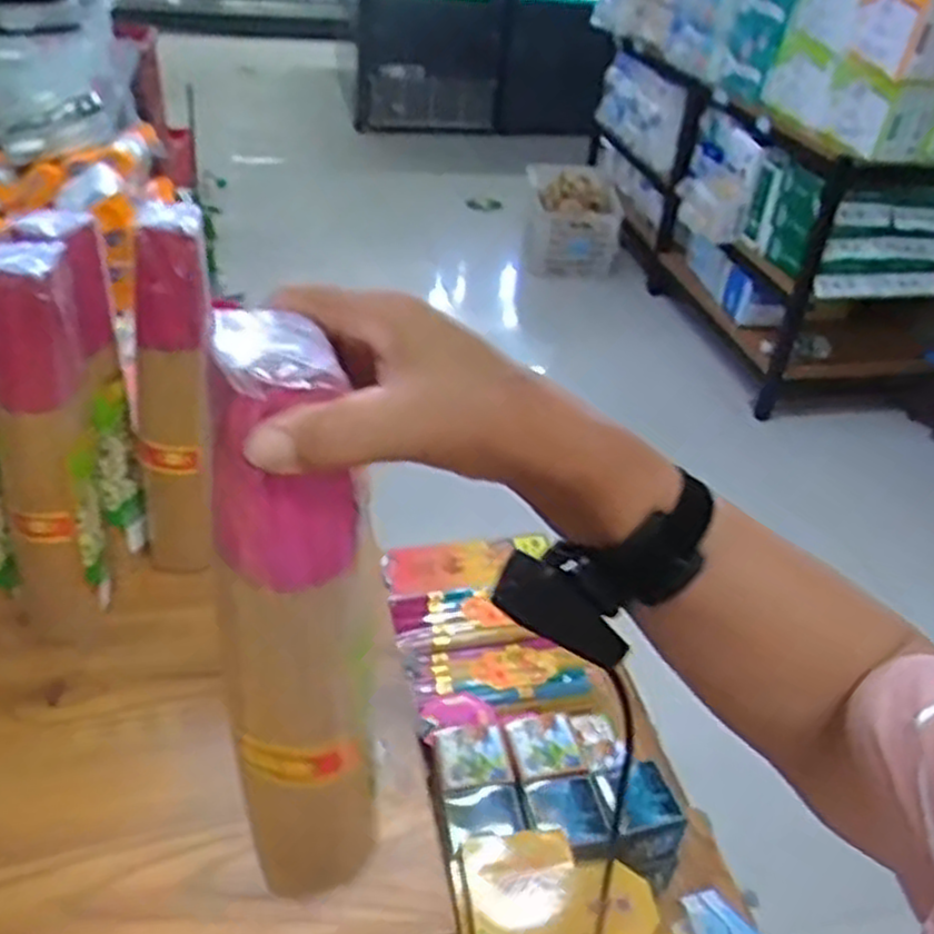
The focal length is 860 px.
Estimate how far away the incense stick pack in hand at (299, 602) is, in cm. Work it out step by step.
Edge pixels: (282, 310), (324, 890)
Actual size ≈ 27.3 cm
Size in the image = √((324 − 282)² + (890 − 310)²) = 582 px
Depth = focal length × actual size / size in the image = 860 × 27.3 / 582 = 40.3 cm
